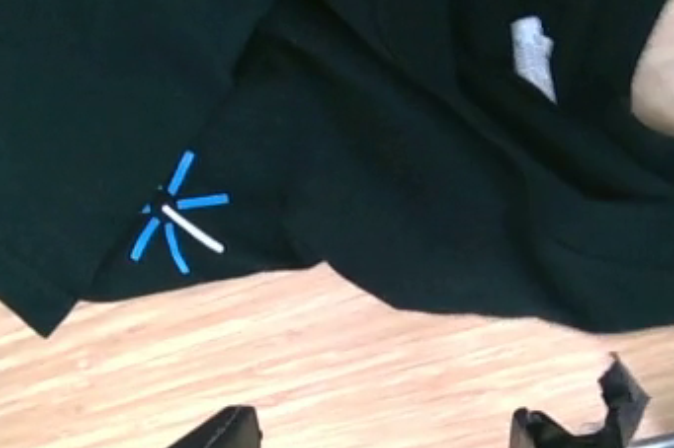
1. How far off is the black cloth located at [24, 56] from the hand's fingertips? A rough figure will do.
It measures 19 centimetres.
